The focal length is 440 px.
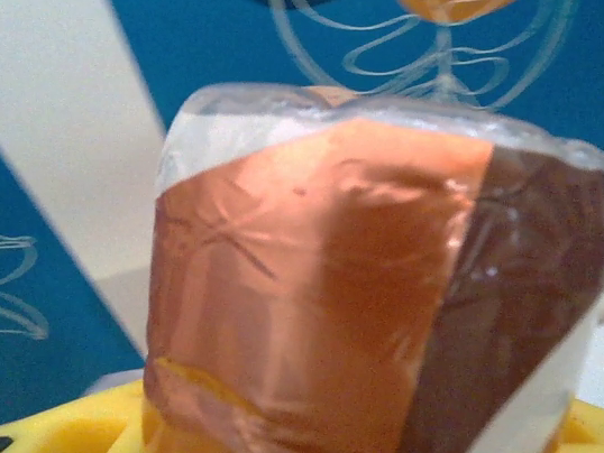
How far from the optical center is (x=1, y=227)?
38.2 cm

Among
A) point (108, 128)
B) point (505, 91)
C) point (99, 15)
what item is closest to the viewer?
point (99, 15)

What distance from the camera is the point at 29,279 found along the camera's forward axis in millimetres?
420

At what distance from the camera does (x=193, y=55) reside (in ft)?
1.071

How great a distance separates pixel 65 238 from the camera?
40.0cm

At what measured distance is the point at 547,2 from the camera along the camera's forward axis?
343mm

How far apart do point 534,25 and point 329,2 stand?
17.3 centimetres

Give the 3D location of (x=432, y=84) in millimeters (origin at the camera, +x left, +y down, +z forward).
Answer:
(-111, -120, 369)

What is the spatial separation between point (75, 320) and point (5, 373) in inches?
4.59

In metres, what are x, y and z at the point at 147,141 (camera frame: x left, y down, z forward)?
(0.125, -0.069, 0.359)

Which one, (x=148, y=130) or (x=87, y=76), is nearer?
(x=87, y=76)

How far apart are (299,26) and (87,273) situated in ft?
0.982

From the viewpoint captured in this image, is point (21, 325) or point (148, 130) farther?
point (21, 325)

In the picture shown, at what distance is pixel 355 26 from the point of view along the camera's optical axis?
33.3 cm

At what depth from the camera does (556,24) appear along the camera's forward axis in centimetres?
35.5

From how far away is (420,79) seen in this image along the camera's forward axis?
365 millimetres

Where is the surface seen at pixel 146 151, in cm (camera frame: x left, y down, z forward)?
(12.8, -6.1, 36.4)

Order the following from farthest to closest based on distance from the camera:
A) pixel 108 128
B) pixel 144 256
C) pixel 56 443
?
1. pixel 144 256
2. pixel 108 128
3. pixel 56 443

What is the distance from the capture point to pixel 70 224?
0.392 m

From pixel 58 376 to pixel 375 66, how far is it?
0.475 metres

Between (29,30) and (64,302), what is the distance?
0.259 m

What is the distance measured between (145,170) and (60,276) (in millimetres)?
146
